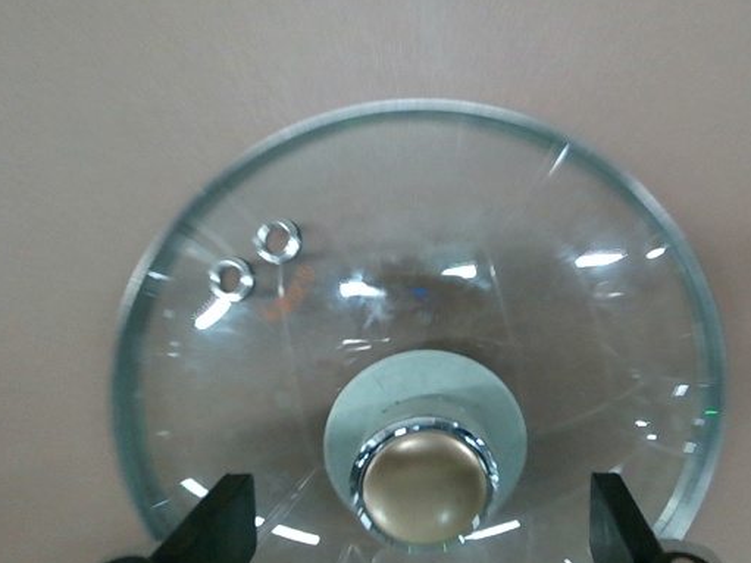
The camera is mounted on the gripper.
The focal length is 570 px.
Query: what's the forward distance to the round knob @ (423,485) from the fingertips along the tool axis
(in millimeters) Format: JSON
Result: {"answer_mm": 7}
